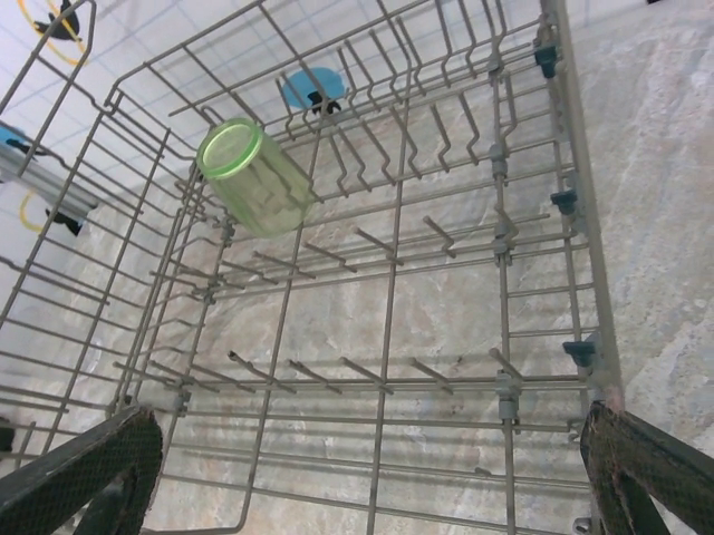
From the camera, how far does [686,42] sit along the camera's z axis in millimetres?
358

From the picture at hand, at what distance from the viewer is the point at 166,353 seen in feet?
1.663

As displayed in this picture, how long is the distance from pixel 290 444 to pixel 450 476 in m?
0.143

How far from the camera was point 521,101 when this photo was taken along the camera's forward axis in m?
0.400

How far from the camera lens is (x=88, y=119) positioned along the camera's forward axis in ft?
2.149

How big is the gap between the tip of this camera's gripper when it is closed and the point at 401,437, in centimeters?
25.2

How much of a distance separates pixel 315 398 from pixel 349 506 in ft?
0.303

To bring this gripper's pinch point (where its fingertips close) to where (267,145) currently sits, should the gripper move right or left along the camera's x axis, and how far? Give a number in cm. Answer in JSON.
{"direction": "left", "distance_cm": 8.3}

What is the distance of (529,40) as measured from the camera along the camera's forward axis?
422 mm

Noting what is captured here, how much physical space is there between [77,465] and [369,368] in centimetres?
30.8

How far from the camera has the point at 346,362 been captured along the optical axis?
0.368 m

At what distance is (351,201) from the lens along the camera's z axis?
1.523 feet

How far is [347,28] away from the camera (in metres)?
0.481

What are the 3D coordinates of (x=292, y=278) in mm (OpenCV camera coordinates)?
(-71, 10, 452)

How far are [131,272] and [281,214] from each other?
35.4cm

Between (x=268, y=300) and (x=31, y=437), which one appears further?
(x=31, y=437)

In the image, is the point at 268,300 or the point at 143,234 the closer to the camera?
the point at 268,300

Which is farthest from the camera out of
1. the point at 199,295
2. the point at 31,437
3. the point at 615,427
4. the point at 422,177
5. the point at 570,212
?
the point at 31,437

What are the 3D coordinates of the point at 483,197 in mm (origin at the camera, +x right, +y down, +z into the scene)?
(108, -62, 386)

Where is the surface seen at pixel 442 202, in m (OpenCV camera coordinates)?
(0.075, -0.061, 0.406)

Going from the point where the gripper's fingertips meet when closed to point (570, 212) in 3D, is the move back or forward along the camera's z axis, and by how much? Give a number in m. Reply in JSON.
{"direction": "forward", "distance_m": 0.135}

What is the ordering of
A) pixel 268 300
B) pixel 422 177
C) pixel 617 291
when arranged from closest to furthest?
pixel 617 291 < pixel 422 177 < pixel 268 300

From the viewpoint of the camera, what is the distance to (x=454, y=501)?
290 mm

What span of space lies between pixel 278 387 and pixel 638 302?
0.962 ft

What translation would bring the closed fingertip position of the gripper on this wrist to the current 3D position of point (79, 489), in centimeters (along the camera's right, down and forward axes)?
(-4.8, 0.1, -2.5)

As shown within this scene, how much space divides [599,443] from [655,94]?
37.1cm
